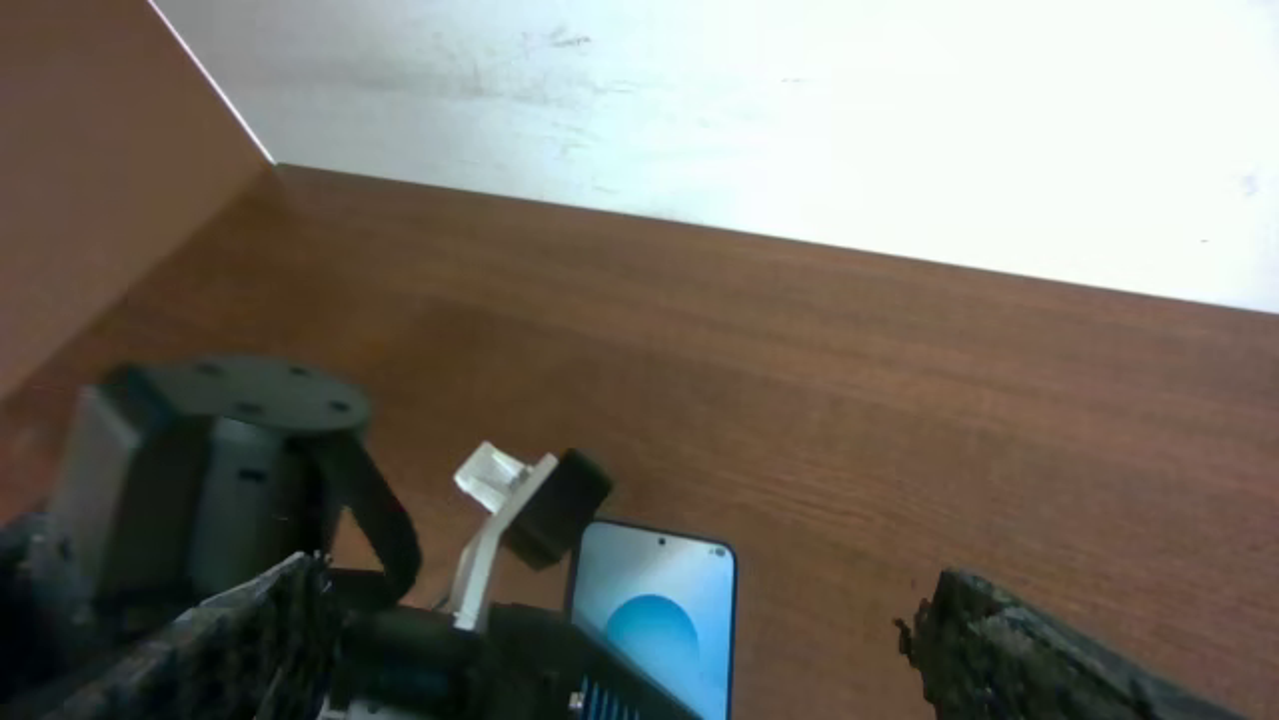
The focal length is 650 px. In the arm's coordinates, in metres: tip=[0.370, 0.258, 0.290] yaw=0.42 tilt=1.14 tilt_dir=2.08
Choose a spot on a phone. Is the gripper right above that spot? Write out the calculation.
Phone: at (654, 579)
Going straight down, the gripper lands: below the image
Error right in the image ≈ -0.032 m
Error up in the image ≈ 0.083 m
Image right, in the arm's axes = (cos(yaw), sin(yaw)) = (cos(0.42), sin(0.42)) = (0.913, 0.408)
Image up, in the arm's axes = (-sin(yaw), cos(yaw)) = (-0.408, 0.913)
Move = error right × image right + error up × image up = -0.032 × (0.913, 0.408) + 0.083 × (-0.408, 0.913) = (-0.063, 0.063) m
Goal = tip + move = (0.370, 0.258) + (-0.063, 0.063) = (0.307, 0.321) m
Length of the move = √((-0.063)² + 0.063²) = 0.089 m
Lined up (within 0.02 m)? 0.089 ≥ 0.02, so no
